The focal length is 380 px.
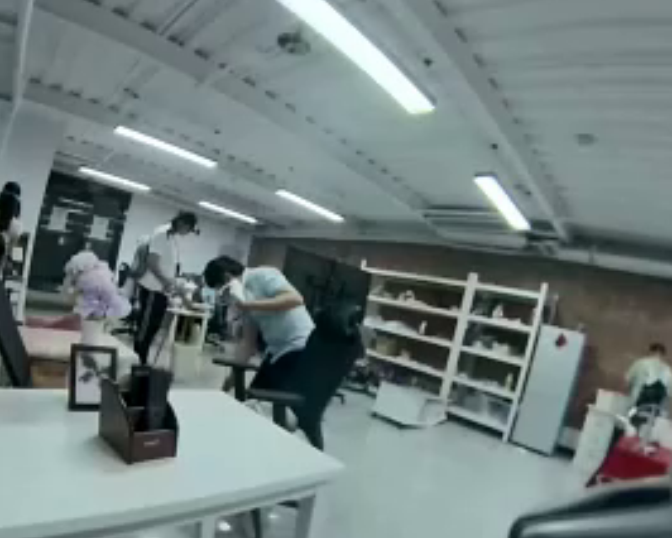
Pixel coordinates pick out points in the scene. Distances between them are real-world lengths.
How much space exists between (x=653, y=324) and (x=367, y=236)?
4346 millimetres

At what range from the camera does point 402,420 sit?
158.43 inches

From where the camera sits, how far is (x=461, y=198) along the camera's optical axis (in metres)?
4.757

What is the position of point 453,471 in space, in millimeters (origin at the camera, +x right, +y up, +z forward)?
(968, -1668, 2762)

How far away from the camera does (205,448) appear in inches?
29.12

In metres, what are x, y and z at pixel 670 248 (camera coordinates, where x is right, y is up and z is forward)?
(4.010, 0.483, 3.705)

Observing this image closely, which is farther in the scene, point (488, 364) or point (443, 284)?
point (443, 284)

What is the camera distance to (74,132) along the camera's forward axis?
5068 millimetres

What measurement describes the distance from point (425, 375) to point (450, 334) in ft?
2.211

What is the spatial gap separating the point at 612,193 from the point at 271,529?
160.18 inches

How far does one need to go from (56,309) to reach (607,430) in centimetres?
754.2

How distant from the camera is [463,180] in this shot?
13.979ft

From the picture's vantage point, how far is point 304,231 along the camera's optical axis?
21.840 ft

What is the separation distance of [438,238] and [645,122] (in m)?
3.584

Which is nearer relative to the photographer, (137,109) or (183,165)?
(137,109)

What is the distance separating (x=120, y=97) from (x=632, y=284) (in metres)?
6.357

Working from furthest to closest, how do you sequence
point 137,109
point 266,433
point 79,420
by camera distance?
point 137,109 → point 266,433 → point 79,420

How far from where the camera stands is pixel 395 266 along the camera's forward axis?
6.003 m

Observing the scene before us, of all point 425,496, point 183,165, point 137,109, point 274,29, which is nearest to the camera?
point 425,496

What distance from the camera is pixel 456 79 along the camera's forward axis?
93.30 inches

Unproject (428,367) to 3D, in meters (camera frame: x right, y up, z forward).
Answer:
(1.257, -1.326, 4.979)

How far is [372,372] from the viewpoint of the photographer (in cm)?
541.6

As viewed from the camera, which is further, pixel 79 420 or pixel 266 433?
pixel 266 433
